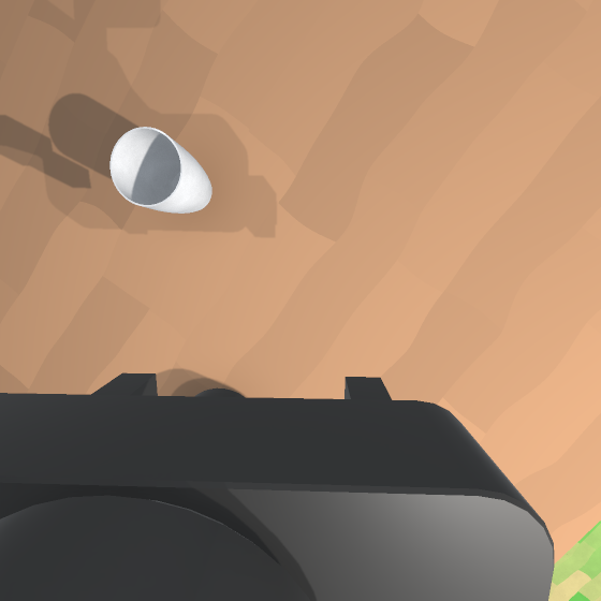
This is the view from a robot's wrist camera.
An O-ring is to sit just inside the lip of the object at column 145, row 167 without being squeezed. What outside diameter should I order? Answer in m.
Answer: 0.051m
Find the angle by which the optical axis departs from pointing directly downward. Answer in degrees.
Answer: 9 degrees
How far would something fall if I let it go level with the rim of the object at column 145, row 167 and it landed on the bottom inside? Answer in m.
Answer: 0.071m
